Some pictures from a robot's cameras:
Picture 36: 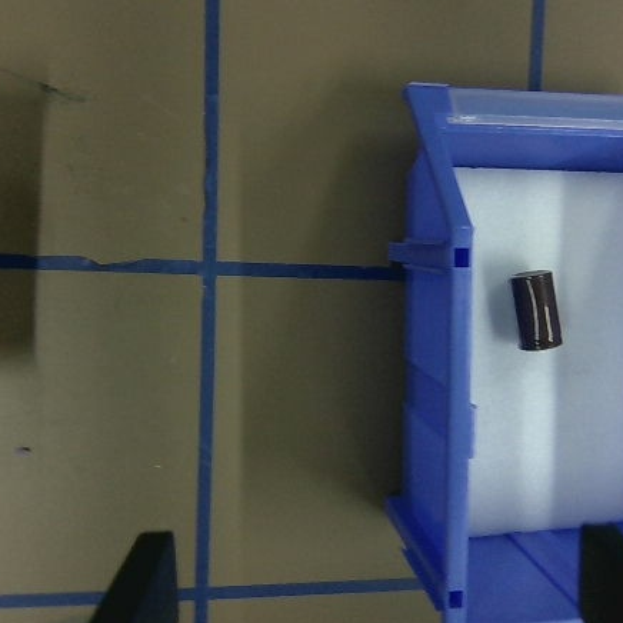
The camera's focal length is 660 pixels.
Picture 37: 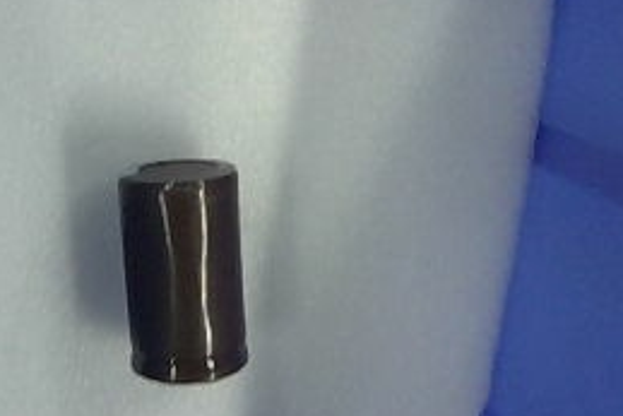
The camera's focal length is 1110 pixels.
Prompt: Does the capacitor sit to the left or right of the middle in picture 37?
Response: left

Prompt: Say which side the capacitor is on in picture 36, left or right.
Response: right

